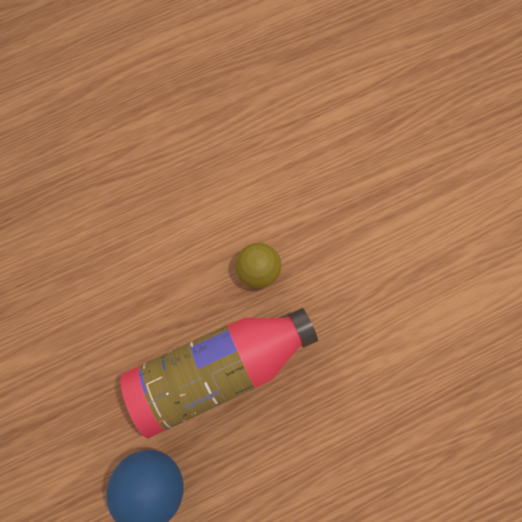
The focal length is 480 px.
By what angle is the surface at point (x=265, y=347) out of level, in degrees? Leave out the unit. 27
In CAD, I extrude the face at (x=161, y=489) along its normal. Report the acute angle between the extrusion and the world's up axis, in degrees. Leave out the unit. 39
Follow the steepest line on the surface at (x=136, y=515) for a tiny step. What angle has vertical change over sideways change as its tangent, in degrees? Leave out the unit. 25
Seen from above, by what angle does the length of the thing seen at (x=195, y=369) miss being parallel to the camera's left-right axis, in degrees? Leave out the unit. 24
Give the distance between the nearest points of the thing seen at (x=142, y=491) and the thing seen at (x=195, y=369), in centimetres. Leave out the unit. 0.8
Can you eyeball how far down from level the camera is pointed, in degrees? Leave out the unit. 73
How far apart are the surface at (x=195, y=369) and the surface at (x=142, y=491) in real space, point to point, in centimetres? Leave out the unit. 9.0
